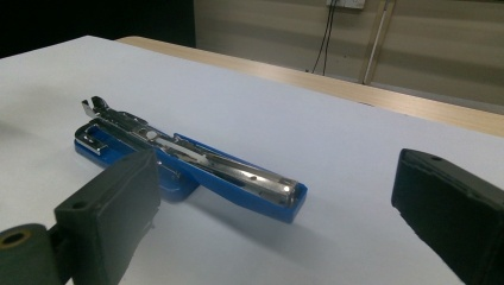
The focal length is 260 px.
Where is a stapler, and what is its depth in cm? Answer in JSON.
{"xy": [118, 133], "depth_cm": 21.7}
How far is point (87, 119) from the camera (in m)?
0.280
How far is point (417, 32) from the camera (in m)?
1.154
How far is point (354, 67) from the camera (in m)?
1.346
